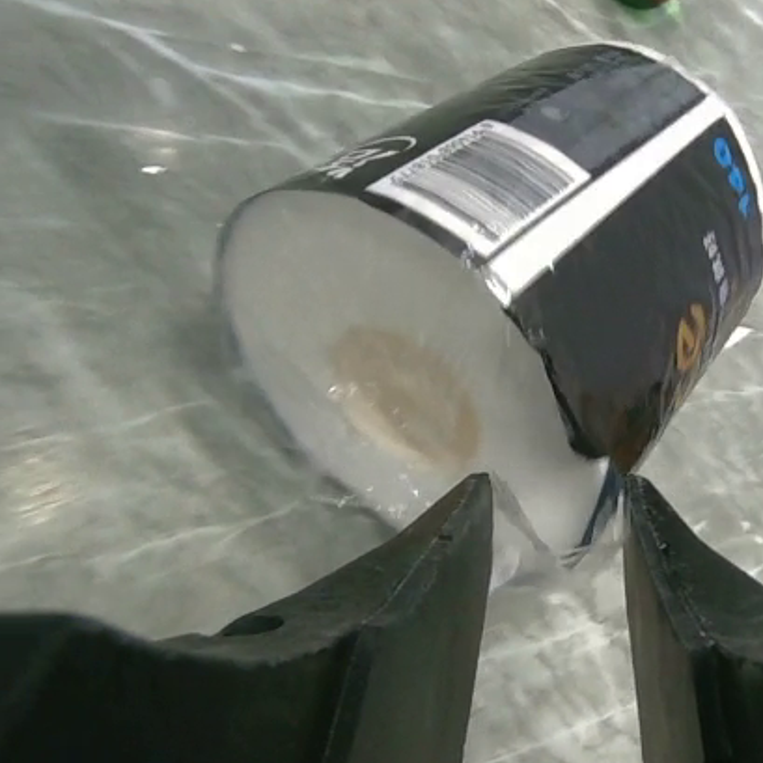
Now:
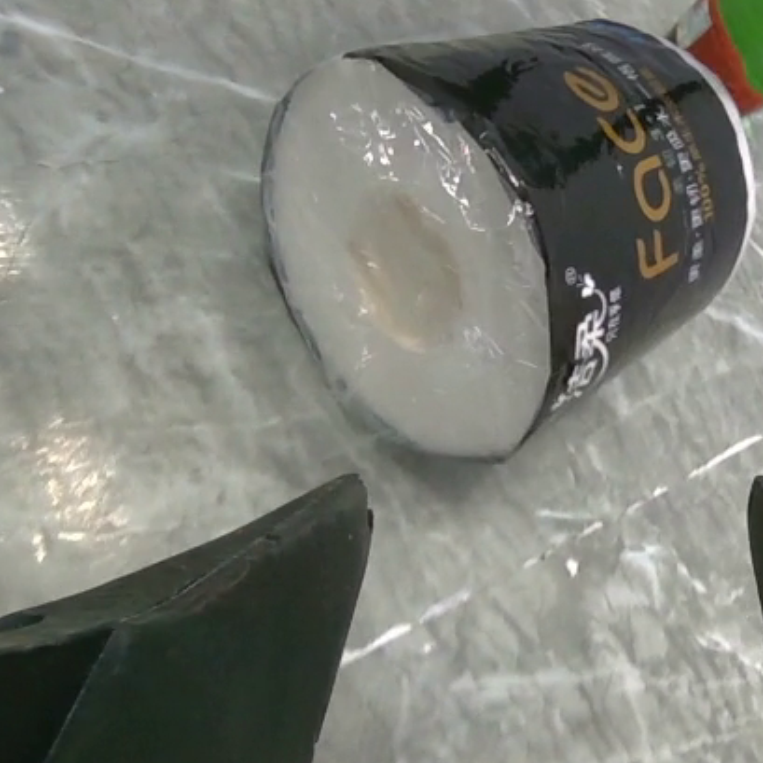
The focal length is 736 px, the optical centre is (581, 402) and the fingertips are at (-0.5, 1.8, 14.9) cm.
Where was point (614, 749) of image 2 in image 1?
[581, 711]
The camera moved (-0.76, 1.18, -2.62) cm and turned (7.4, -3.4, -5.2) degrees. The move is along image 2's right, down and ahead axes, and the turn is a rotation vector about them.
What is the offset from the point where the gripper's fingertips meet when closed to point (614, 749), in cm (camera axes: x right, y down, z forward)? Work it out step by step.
Same point in image 1: (581, 711)
Lens distortion: small
Without the rotation = (581, 711) rotated by (-7.4, 3.4, 5.2) degrees = (592, 831)
Disparity in y = 831 - 749 = 82 px
Pixels from centre = 831 - 402 = 429 px
Depth = (focal length · move down - pixels from centre · move ahead) / disparity = (736 · 1.18 - 429 · (-2.62)) / 82 = (868.48 - (-1123.98)) / 82 = 1992.46 / 82 = 24.3 cm
Right of the camera = (x - centre x) · depth / focal length = (614 - 581) · 24.3 / 736 = 1.1 cm
Down from the camera = (y - centre y) · depth / focal length = (749 - 402) · 24.3 / 736 = 11.5 cm
Offset = (right, down, depth) - fingertips = (1.1, 11.5, 24.3) - (-0.5, 1.8, 14.9) = (1.6, 9.7, 9.4) cm
Between the fingers? no
